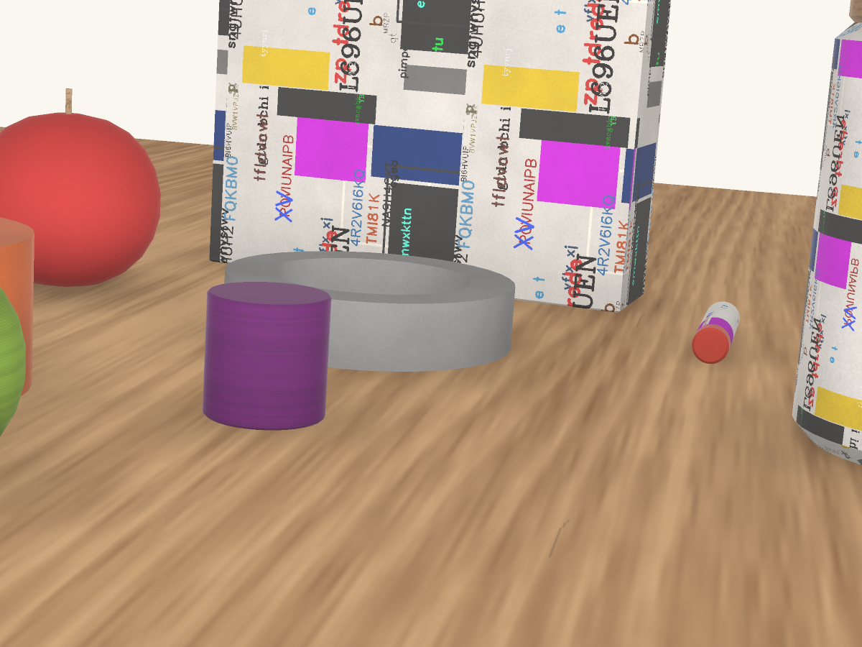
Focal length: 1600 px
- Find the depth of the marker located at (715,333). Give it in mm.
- 598 mm
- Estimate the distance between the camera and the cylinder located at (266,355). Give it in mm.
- 466 mm
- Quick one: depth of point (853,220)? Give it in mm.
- 466 mm
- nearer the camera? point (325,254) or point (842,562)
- point (842,562)
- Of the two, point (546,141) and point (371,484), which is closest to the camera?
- point (371,484)
